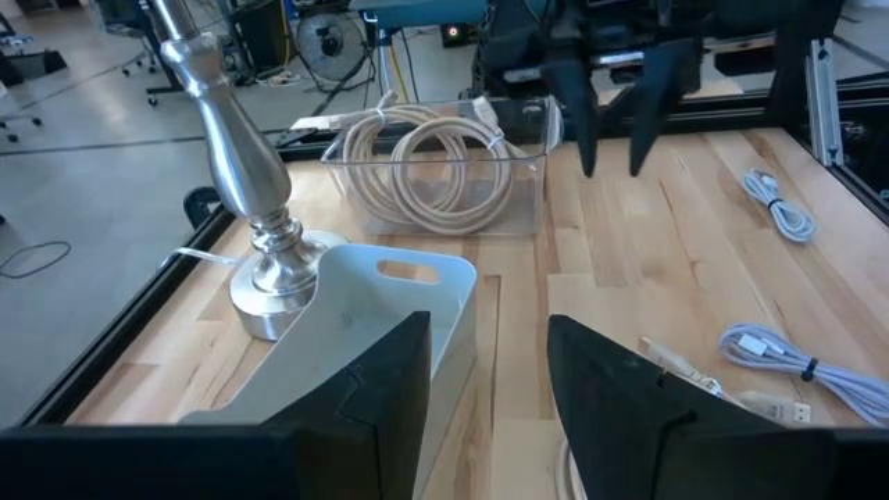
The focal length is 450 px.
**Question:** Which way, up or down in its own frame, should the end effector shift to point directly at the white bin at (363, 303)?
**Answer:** In the end effector's frame, pointing straight at the white bin at (363, 303) requires the gripper to move down.

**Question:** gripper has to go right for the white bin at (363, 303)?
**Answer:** No.

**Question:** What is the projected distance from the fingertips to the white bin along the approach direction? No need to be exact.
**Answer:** The gripper's remaining advance to be level with the white bin is 10 in.

